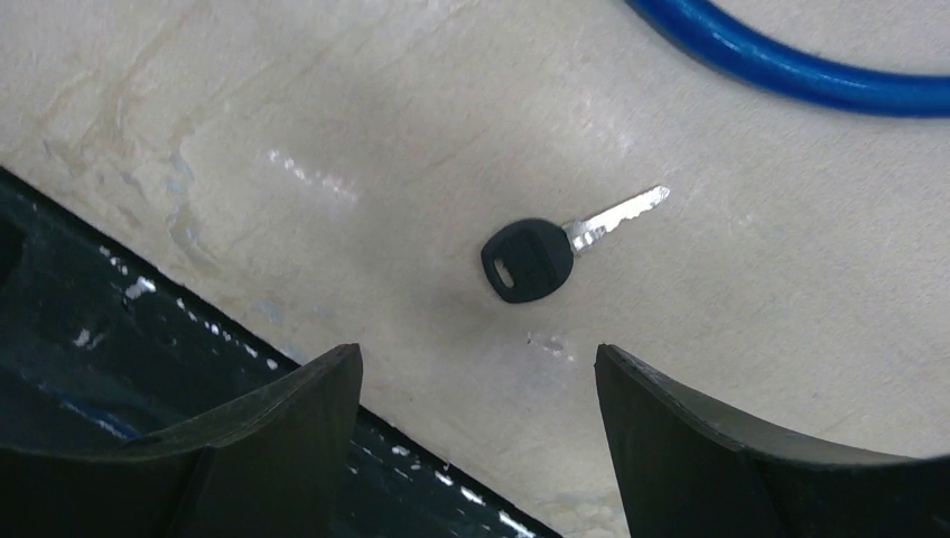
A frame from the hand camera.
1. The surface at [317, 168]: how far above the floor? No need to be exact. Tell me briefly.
The surface at [317, 168] is 0 millimeters above the floor.
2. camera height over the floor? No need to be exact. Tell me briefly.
The camera is 158 millimeters above the floor.
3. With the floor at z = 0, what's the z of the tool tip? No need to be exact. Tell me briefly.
The fingertips are 25 millimeters off the floor.
